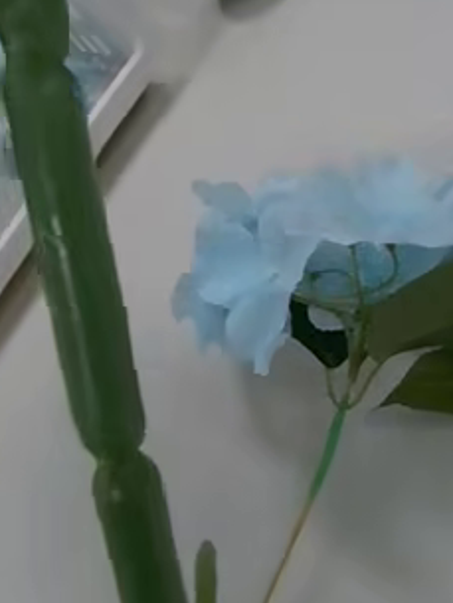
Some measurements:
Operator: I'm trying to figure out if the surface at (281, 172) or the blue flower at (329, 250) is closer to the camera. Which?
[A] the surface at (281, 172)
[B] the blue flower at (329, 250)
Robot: B
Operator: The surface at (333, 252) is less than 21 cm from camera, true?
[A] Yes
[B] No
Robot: B
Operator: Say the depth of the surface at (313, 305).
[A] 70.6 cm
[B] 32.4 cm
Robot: B
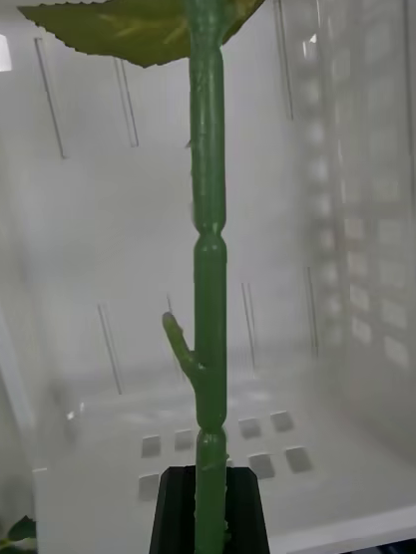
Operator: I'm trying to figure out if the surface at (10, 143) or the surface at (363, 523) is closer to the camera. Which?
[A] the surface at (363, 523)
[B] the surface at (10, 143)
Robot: A
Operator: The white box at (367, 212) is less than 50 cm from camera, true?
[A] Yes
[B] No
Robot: A
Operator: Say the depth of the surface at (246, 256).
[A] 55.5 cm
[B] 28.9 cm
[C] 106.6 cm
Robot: B
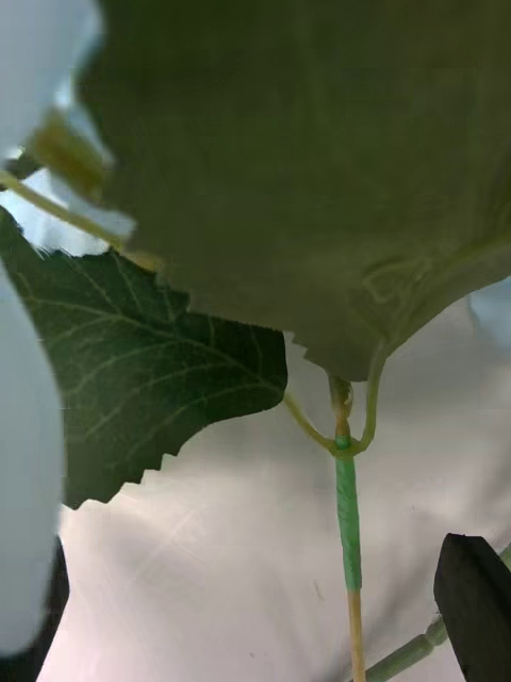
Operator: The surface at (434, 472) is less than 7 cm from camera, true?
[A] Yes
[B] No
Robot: B
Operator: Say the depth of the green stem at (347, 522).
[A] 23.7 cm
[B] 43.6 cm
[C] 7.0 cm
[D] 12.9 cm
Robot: D
